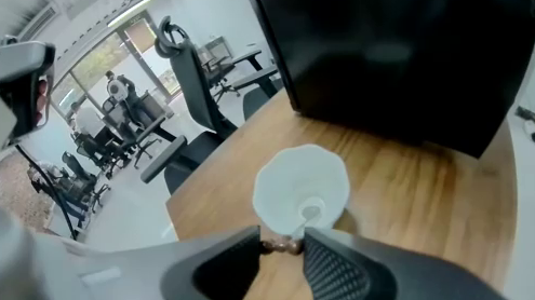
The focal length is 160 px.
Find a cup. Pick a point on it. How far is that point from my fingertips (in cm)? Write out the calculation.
Where the fingertips would meet: at (270, 227), depth: about 10.7 cm
Cup: at (295, 183), depth: about 19.3 cm
Ahead = object depth - fingertip depth = 19.3 - 10.7 = 8.6 cm
Right of the fingertips: about 2.5 cm
Down from the fingertips: about -1.3 cm
Distance = sqrt(ahead^2 + right^2 + down^2) = sqrt(8.6^2 + 2.5^2 + (-1.3)^2) = 9.0 cm
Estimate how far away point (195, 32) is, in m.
3.55
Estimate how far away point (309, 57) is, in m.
0.24
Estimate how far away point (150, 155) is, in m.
2.75
